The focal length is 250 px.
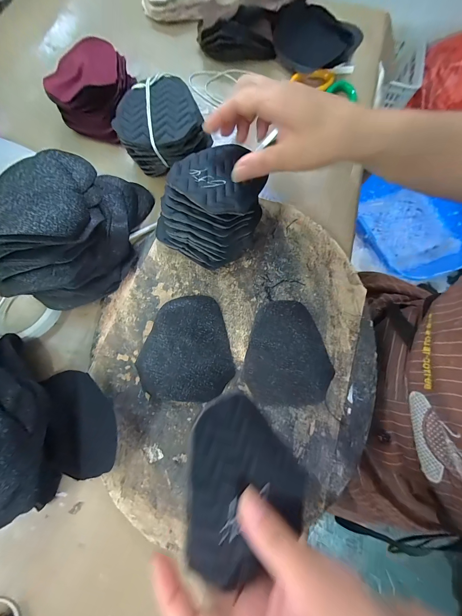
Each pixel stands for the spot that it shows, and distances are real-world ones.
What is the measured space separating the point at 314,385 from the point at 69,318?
0.268 m

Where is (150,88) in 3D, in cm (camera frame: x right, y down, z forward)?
(-9.1, -24.9, 28.4)

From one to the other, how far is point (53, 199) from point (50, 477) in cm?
24.9

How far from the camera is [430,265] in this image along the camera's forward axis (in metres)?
1.035

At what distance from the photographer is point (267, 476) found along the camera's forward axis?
172 mm

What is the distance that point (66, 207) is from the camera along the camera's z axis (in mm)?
224

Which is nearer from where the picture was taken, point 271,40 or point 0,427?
point 0,427

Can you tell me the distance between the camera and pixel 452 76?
92.7cm

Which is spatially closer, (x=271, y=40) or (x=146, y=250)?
(x=146, y=250)

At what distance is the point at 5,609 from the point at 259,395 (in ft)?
0.873

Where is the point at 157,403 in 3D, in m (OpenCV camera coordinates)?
(-0.071, 0.092, 0.242)

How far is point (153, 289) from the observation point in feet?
0.889

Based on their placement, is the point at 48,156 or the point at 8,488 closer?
the point at 8,488

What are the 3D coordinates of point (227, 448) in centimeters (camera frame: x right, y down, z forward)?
(-0.2, 9.2, 16.5)

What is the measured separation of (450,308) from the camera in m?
0.240

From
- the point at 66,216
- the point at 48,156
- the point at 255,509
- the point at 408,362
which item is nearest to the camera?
the point at 255,509

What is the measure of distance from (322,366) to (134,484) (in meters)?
0.207

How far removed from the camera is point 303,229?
0.301 metres

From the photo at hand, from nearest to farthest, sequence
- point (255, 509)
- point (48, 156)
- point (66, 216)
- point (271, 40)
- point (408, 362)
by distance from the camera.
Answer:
point (255, 509), point (66, 216), point (48, 156), point (408, 362), point (271, 40)

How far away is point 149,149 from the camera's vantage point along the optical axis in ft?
0.893

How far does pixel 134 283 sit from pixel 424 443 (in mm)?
341

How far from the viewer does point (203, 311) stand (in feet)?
0.852

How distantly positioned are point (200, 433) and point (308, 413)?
13.3cm
